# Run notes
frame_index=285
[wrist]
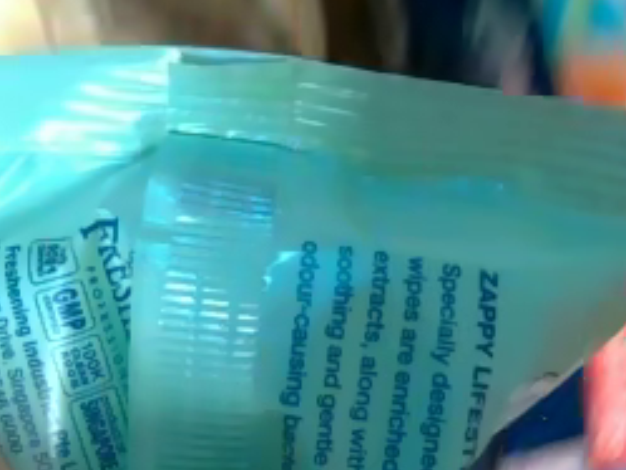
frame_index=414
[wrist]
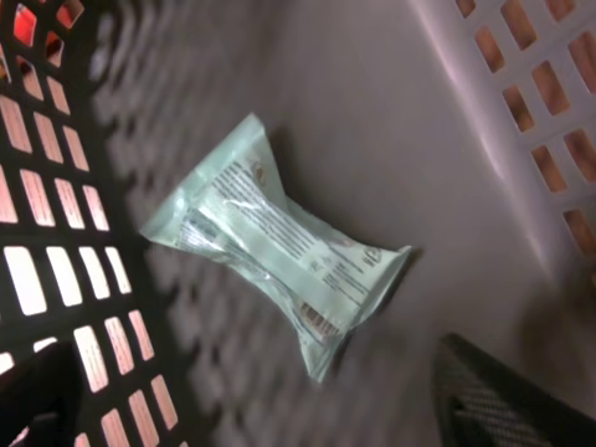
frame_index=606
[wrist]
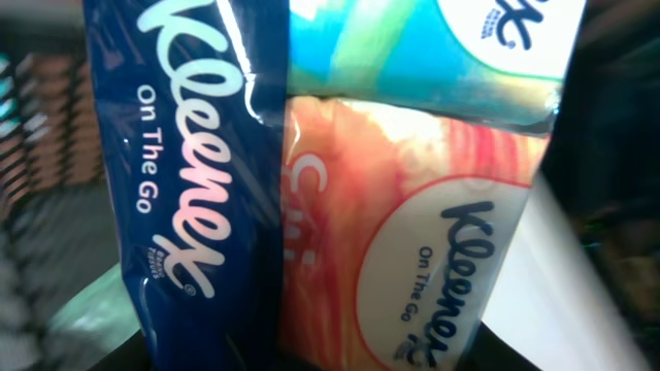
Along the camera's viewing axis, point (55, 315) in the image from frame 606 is 35 cm out.
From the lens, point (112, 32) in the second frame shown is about 26 cm away.
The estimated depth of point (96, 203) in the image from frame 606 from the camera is 41 cm.
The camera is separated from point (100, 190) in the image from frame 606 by 42 cm.
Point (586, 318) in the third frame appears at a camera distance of 37 cm.
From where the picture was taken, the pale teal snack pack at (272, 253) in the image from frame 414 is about 23 cm away.
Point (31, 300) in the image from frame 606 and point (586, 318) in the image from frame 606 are 60 cm apart.
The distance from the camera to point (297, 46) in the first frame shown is 26 cm.
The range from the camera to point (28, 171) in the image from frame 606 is 31 cm.
